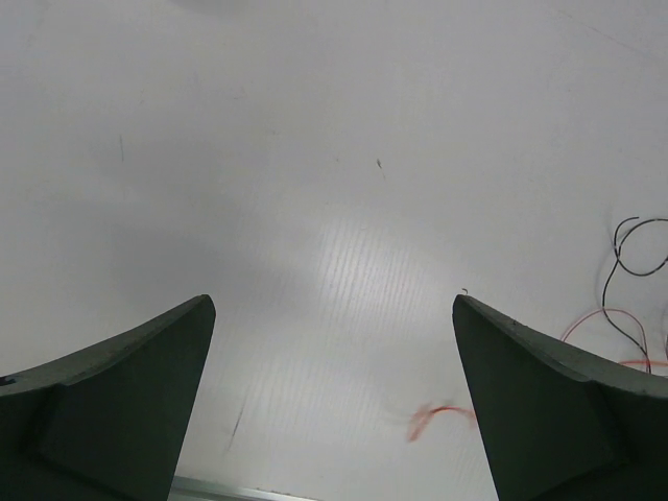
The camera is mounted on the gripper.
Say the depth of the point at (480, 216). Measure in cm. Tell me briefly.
33.5 centimeters.
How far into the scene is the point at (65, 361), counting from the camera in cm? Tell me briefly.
Depth: 8.9 centimeters.
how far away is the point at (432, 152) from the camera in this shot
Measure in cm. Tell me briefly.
Around 32.4 centimeters.
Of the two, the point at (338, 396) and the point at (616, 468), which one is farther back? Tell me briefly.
The point at (338, 396) lies farther out.
